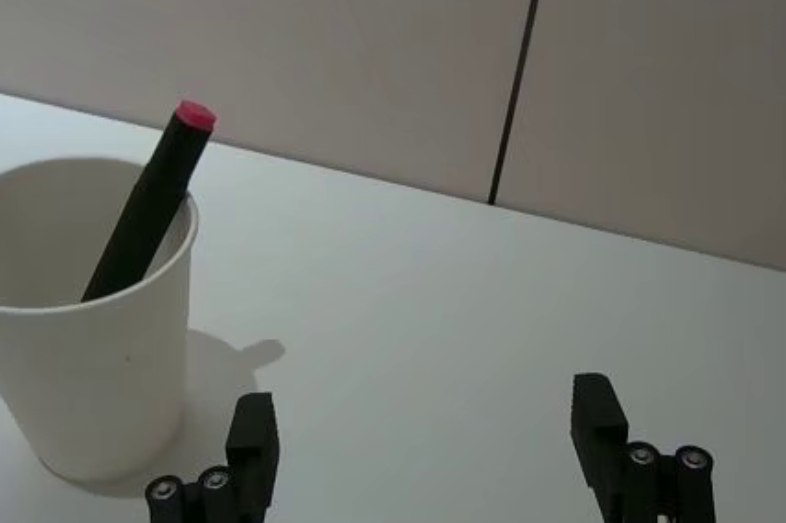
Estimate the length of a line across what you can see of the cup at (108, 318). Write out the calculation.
Actual size ≈ 13.0 cm
Edge pixels: (15, 169), (176, 426)
Size in the image = √((176 - 15)² + (426 - 169)²) = 303 px
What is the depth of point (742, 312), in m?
0.438
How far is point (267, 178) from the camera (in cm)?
49.4
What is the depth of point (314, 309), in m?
0.404
